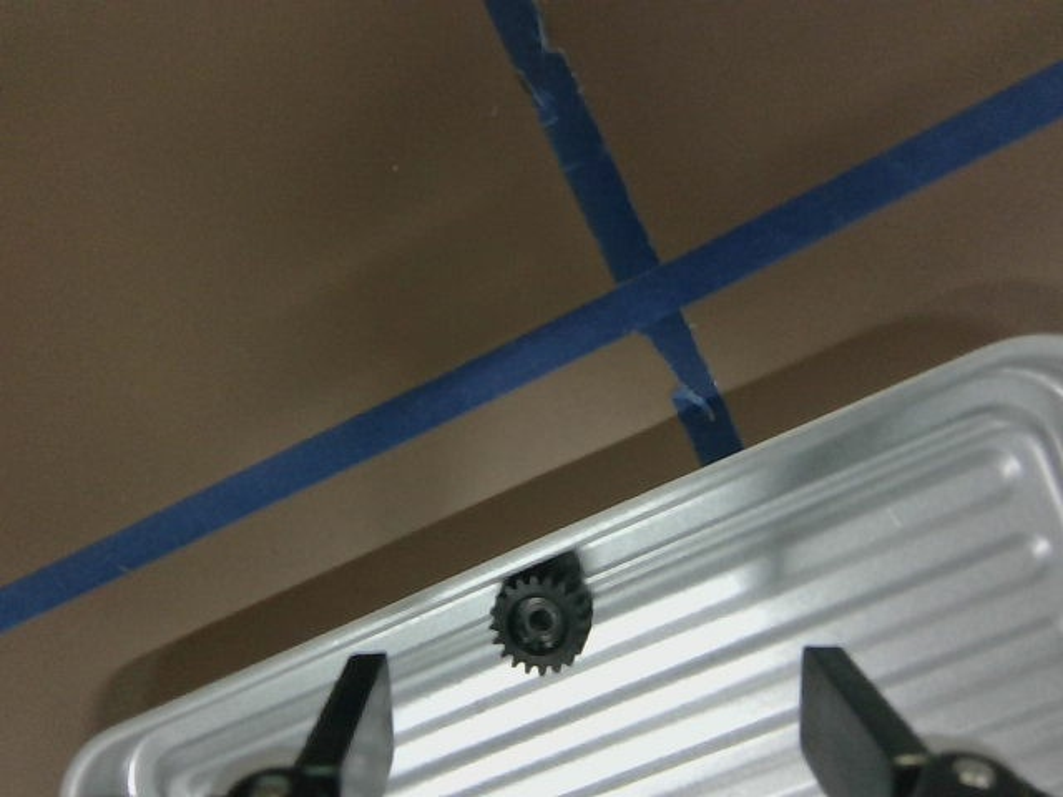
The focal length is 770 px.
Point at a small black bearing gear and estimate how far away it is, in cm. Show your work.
Pixel: (543, 606)
Edges: (493, 639), (592, 600)
Span in the image = √((592 − 493)² + (639 − 600)²) = 106 px
Physical span ≈ 2.3 cm
Distance = focal length × physical span / span in the image = 770 × 2.3 / 106 = 16.7 cm
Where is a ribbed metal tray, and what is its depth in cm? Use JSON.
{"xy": [891, 530], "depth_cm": 16.5}
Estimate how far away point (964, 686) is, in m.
0.170
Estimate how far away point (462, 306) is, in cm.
16.5
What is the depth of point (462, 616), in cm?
17.5
